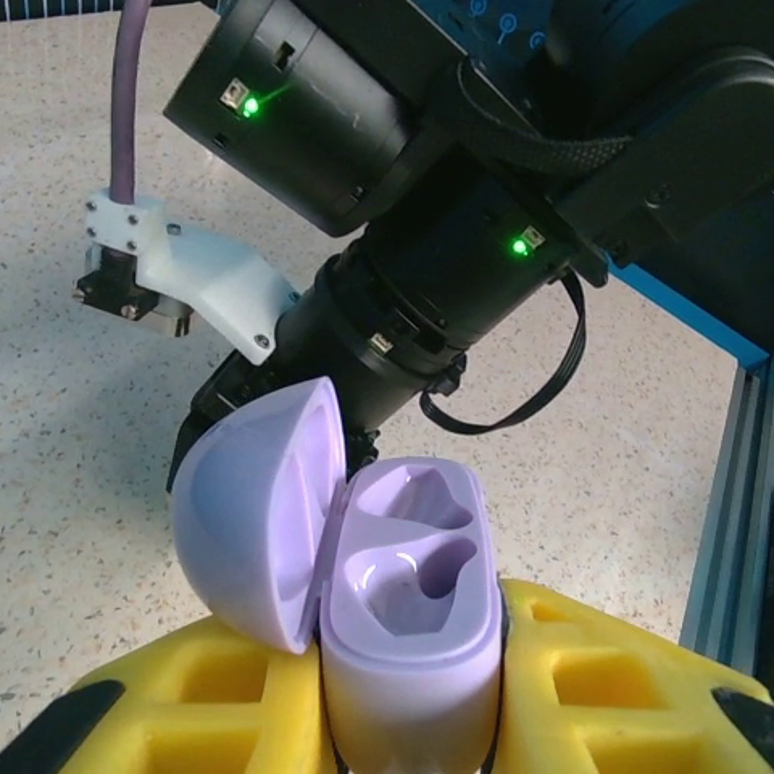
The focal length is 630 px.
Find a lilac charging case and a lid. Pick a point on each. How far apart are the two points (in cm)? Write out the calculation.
Lilac charging case: at (379, 557), depth ≈ 7.6 cm
Lid: at (257, 482), depth ≈ 6.4 cm
Gap in the image plane ≈ 1.6 cm
Depth gap = 7.6 - 6.4 = 1.2 cm
Distance = sqrt(gap in the image plane^2 + depth gap^2) = sqrt(1.6^2 + 1.2^2) = 2.0 cm
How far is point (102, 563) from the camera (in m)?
0.28
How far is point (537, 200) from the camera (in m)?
0.17
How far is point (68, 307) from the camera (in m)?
0.37
